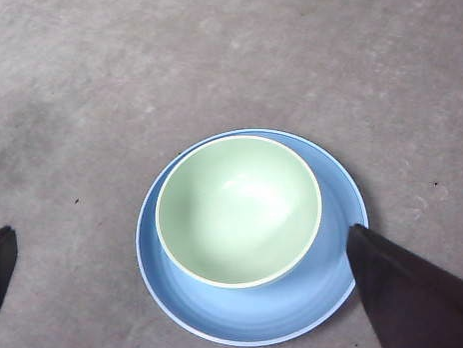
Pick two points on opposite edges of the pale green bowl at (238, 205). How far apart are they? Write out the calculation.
True span ≈ 13.6 cm
Edge pixels: (156, 212), (320, 212)
Span in the image = 320 - 156 = 164 px
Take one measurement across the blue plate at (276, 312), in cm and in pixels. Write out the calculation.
True span ≈ 19.8 cm
Edge pixels: (226, 343), (273, 131)
Span in the image = √((273 - 226)² + (343 - 131)²) = 217 px
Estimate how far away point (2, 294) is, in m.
0.115
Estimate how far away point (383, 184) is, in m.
0.407
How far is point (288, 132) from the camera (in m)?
0.466
